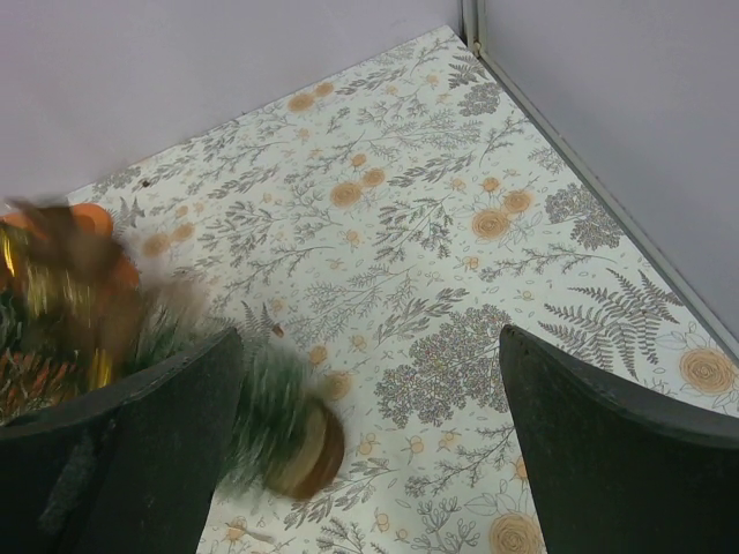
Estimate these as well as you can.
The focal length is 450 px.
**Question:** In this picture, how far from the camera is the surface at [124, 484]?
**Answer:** 8.0 centimetres

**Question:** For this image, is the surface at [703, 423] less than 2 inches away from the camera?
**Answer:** no

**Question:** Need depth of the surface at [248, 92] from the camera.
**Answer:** 66.4 centimetres

